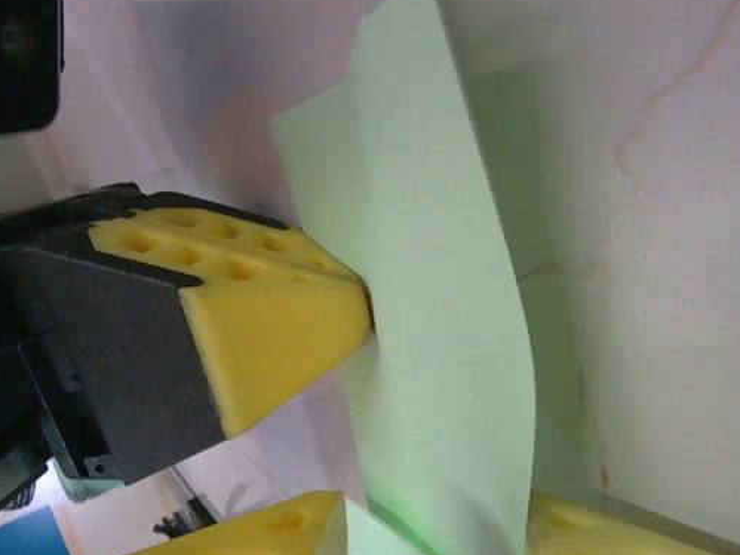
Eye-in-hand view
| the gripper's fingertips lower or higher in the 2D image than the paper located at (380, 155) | lower |
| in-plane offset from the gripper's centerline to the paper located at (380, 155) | 9 mm to the left, 49 mm up |
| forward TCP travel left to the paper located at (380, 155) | 42 mm |
